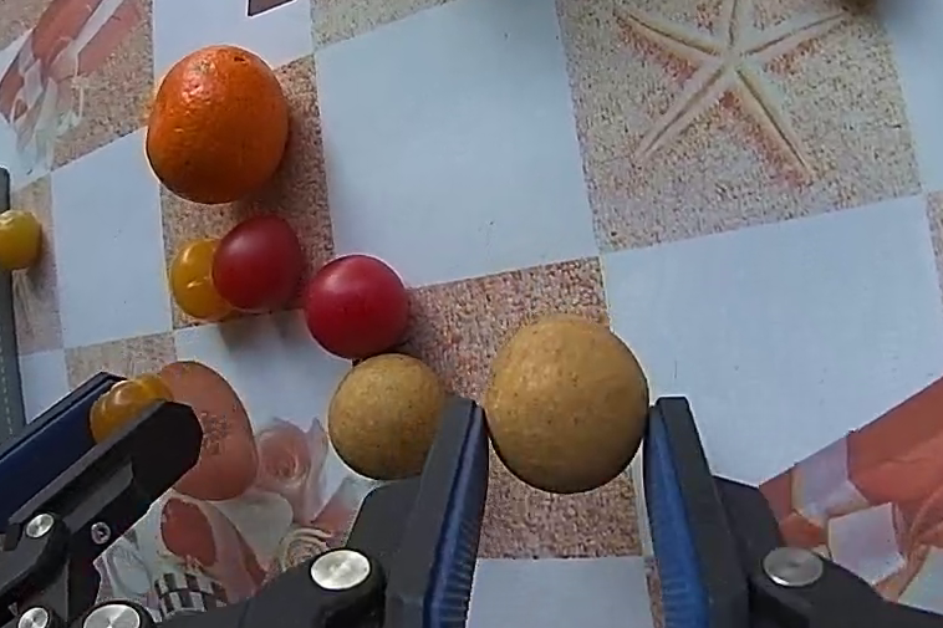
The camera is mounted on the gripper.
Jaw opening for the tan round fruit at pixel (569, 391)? 0.025 metres.
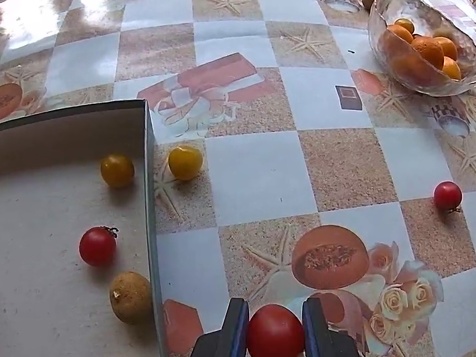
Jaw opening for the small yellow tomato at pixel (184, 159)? 0.021 metres.
